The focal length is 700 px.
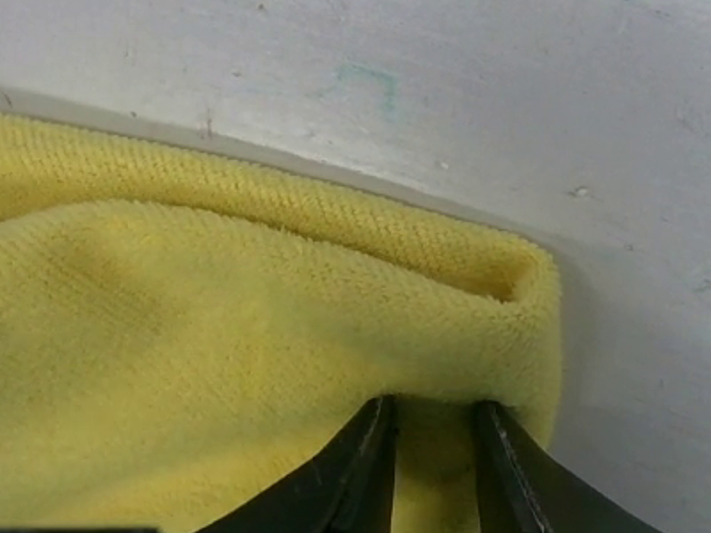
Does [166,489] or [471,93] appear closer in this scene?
[471,93]

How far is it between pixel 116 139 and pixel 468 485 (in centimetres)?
10.4

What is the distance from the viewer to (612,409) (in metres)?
0.14

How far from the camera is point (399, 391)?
0.14 meters

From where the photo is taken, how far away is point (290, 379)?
14.8 centimetres

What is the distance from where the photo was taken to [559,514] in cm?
8.1

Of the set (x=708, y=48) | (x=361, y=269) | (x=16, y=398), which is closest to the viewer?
(x=708, y=48)

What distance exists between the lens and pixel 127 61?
6.15 inches

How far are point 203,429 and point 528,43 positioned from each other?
10.4 centimetres

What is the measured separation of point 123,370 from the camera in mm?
155

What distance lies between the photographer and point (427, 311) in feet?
0.43

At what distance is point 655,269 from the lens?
0.420ft

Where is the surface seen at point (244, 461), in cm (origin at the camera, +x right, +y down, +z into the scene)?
(-2.5, 4.4, 15.8)

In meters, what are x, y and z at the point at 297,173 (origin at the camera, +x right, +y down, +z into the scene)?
(-0.012, -0.019, 0.149)

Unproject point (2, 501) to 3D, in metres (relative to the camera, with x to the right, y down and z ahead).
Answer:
(-0.084, 0.056, 0.171)

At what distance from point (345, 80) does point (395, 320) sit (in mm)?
47

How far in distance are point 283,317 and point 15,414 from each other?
6.7 cm

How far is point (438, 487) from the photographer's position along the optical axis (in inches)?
5.84

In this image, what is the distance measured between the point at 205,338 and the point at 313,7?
0.227 ft

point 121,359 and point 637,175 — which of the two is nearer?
point 637,175

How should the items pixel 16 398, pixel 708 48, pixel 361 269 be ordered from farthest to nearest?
pixel 16 398
pixel 361 269
pixel 708 48

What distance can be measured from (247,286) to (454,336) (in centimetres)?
4.3

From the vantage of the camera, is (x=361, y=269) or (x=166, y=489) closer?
(x=361, y=269)
